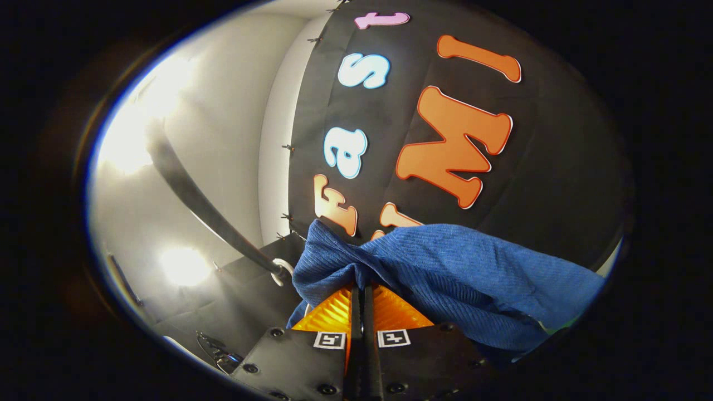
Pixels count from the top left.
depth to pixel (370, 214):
805 mm
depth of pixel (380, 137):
620 mm
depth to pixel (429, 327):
61 mm
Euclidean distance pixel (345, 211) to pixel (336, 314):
820 mm
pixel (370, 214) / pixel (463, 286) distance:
683 mm
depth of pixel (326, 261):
132 mm
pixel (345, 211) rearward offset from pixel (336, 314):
817 mm
